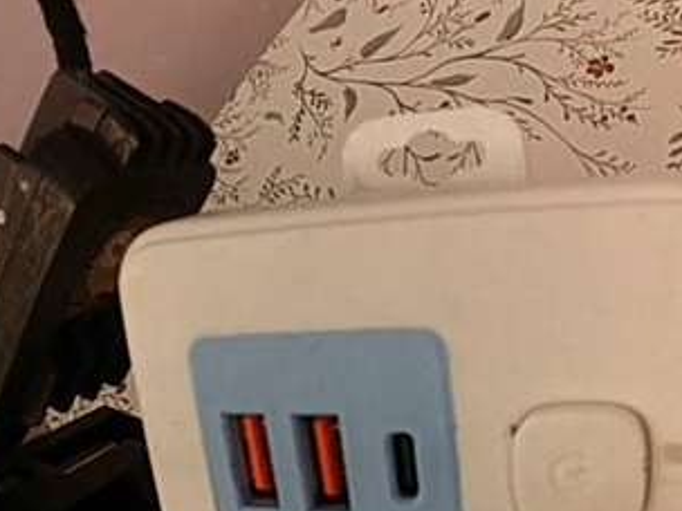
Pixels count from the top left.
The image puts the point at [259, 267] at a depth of nine centimetres.
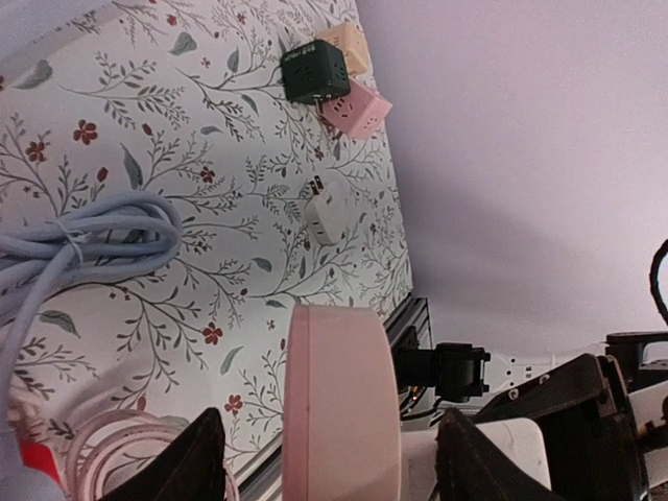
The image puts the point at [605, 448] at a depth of eleven centimetres.
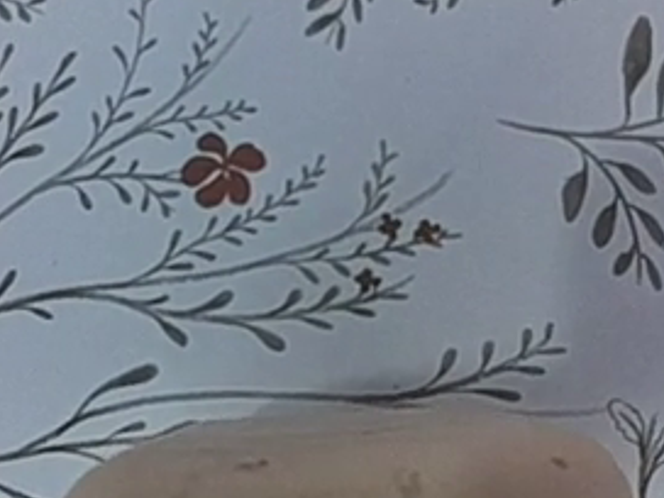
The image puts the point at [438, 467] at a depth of seven centimetres.
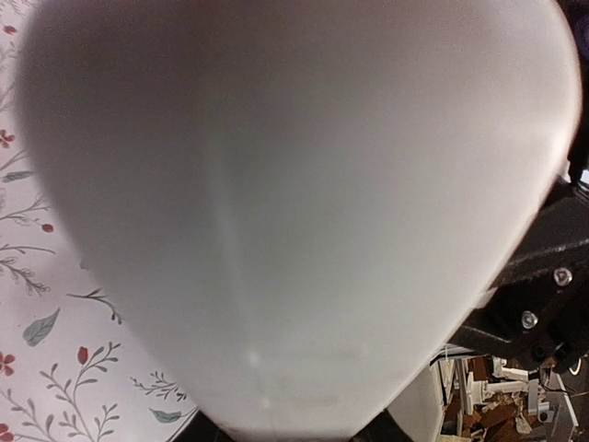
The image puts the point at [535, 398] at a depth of fifty-eight centimetres.
